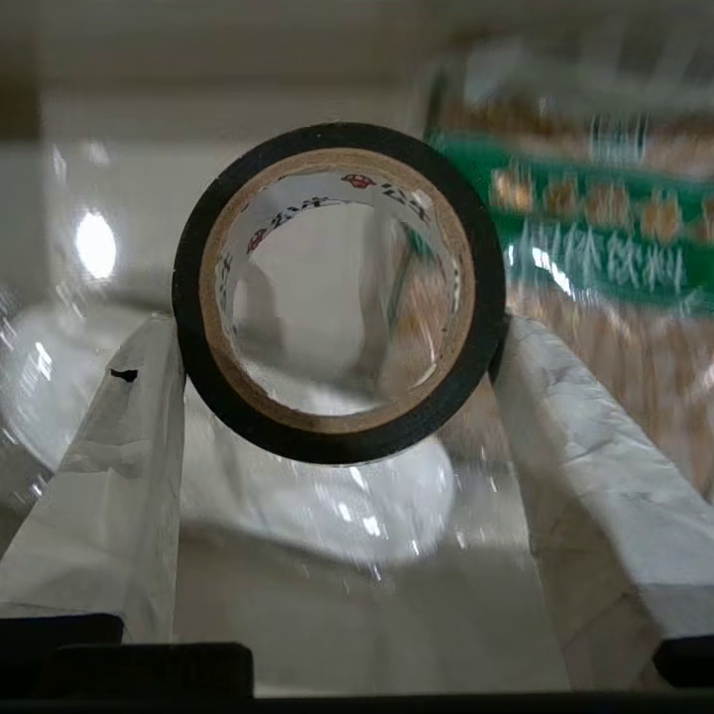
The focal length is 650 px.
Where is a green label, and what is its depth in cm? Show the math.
Position in the image: (629, 234)
Opposite edges: (594, 295), (614, 167)
Size in pixels = sqrt((614 - 594)**2 + (295 - 167)**2) = 130 px
True size ~ 6.5 cm
Depth = focal length * true size / size in pixels = 650 * 6.5 / 130 = 32.5 cm
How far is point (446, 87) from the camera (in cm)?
32.5
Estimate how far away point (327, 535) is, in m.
0.355
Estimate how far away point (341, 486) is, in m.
0.344
